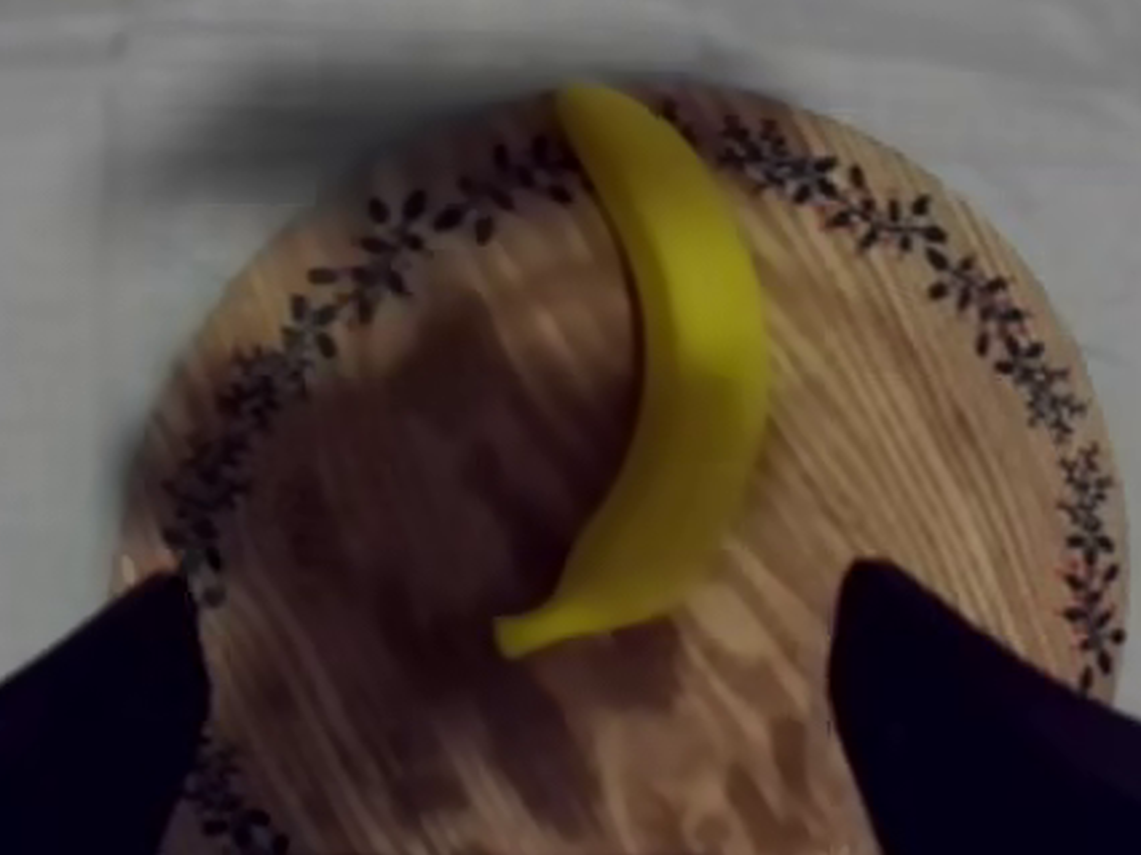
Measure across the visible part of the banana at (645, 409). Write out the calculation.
Physical size: about 12.5 cm
Endpoints: (621, 627), (677, 132)
Apparent size = sqrt((677 - 621)^2 + (627 - 132)^2) = 498 px
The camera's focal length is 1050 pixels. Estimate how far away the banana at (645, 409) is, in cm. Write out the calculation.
Depth = focal length * physical size / apparent size = 1050 * 12.5 / 498 = 26.4 cm
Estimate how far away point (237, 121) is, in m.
0.266
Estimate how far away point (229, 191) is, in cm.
26.5
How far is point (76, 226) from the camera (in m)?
0.257
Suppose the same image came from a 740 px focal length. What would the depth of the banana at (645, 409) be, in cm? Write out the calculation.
Depth = focal length * physical size / apparent size = 740 * 12.5 / 498 = 18.6 cm
